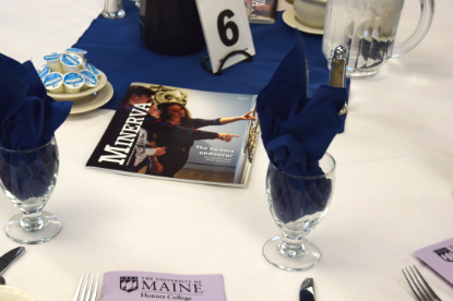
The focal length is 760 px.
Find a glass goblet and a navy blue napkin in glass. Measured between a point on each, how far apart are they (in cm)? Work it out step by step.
Glass goblet: at (297, 214), depth ≈ 89.9 cm
Navy blue napkin in glass: at (297, 135), depth ≈ 86.1 cm
Offset in the image plane ≈ 9.0 cm
Depth offset = 89.9 - 86.1 = 3.8 cm
Straight-line distance = √(offset in the image plane² + depth offset²) = √(9.0² + 3.8²) = 9.8 cm
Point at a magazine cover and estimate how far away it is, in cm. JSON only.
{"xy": [180, 135], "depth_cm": 117.4}
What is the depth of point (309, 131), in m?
0.852
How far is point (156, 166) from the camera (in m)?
1.113
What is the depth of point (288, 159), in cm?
85.4
